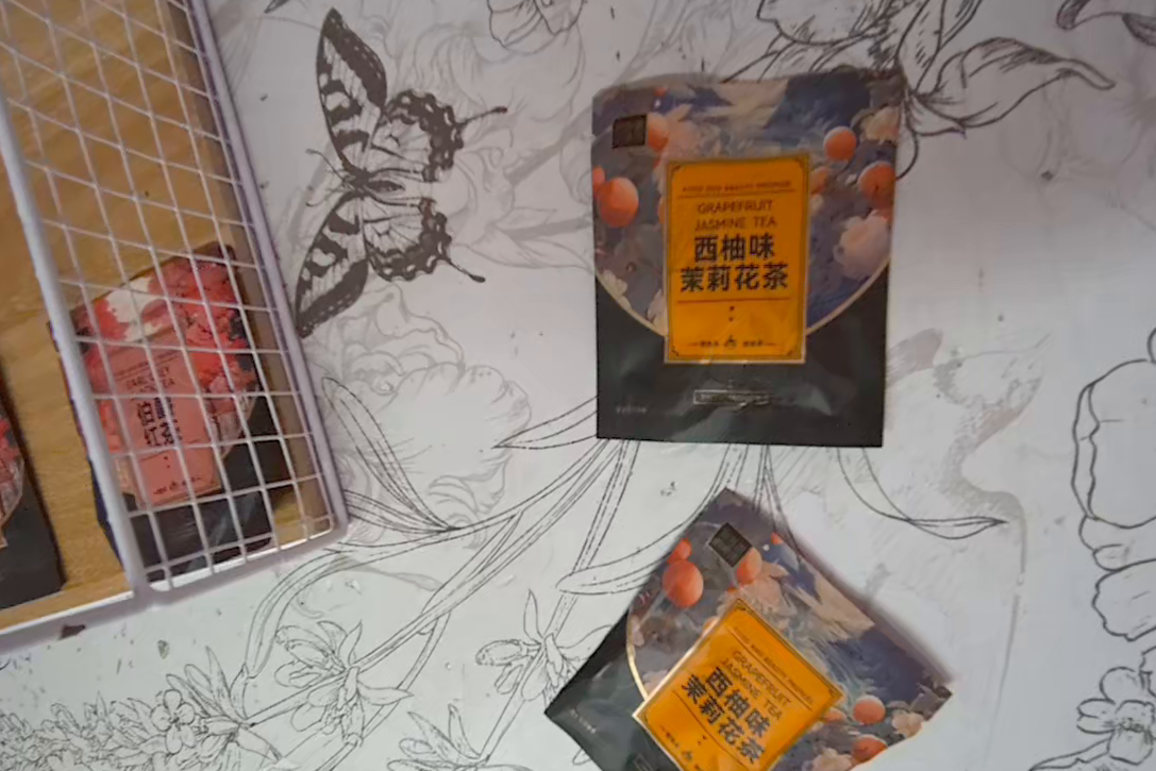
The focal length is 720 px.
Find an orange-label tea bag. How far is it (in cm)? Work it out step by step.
Pixel: (746, 694)
Endpoints: (677, 765), (791, 646)
Span in the image = √((791 - 677)² + (765 - 646)²) = 165 px
Real span ≈ 5.0 cm
Depth = focal length · real span / span in the image = 720 · 5.0 / 165 = 21.8 cm
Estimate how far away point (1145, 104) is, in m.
0.168
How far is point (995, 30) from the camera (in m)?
0.174
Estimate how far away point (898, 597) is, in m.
0.197
